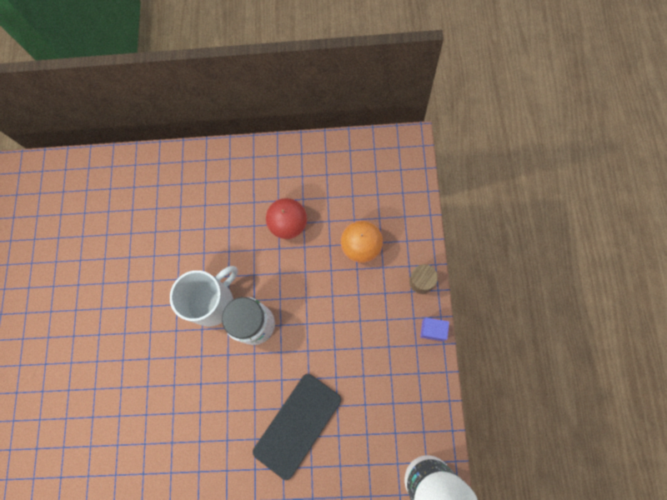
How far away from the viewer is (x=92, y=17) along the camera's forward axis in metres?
1.544

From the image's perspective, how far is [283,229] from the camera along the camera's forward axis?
0.848m

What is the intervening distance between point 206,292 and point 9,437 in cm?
40.5

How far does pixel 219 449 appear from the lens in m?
0.815

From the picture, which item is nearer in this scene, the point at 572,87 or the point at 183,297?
the point at 183,297

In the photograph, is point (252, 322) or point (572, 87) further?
point (572, 87)

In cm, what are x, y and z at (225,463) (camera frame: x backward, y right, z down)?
(-80.9, -17.7, 35.0)

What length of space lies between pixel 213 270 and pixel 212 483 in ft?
1.166

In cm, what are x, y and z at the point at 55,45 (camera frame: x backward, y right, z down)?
(-133.7, -75.2, -55.4)

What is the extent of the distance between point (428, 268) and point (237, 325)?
32.6 centimetres

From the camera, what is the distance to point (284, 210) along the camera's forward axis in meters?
0.845

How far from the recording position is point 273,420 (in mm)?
815

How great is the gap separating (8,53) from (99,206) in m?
1.427

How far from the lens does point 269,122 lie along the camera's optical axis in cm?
108.3

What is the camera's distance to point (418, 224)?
896mm

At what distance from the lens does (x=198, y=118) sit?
3.454ft

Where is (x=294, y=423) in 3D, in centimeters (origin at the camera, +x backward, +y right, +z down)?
(-81.1, -6.4, 28.5)

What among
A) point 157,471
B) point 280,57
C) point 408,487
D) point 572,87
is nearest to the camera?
point 408,487

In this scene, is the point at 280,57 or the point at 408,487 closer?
the point at 408,487

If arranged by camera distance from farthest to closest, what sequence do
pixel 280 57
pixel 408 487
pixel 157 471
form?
pixel 280 57
pixel 157 471
pixel 408 487

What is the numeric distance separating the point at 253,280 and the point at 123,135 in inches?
19.75

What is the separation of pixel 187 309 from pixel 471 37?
1.501m

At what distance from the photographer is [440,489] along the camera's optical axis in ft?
1.951
